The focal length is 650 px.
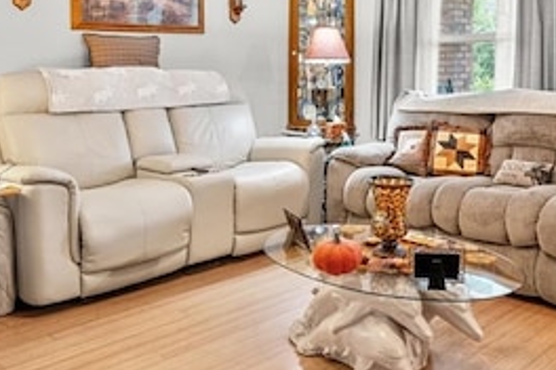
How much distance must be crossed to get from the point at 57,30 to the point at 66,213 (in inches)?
60.0

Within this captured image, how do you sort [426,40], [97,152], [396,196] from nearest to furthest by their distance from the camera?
[396,196] < [97,152] < [426,40]

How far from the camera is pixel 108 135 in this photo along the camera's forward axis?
13.3ft

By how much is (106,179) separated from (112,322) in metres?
1.04

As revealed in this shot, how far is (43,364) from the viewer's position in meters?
2.81

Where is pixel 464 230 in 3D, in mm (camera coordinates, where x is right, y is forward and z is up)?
(1013, 3500, -231)

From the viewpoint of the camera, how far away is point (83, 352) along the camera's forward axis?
9.58ft

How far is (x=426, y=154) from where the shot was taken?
13.5 feet

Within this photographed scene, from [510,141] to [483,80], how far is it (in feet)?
3.35

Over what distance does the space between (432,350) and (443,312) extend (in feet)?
0.64

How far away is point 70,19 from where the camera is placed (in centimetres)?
428

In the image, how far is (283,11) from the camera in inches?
217

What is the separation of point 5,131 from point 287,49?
102 inches

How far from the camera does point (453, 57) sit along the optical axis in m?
4.94

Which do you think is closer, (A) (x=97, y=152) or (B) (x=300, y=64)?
(A) (x=97, y=152)

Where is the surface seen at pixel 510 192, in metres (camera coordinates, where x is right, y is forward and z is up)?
(1.25, 3.42, -0.03)

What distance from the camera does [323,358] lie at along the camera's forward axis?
9.14 ft

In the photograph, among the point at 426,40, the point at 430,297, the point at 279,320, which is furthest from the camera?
the point at 426,40

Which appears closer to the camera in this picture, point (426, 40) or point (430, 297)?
point (430, 297)

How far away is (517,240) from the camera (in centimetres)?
331

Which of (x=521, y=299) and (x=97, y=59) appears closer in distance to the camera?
(x=521, y=299)

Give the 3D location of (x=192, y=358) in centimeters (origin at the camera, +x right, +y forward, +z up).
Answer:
(-34, 283, -69)

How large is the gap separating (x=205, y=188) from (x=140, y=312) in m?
0.85
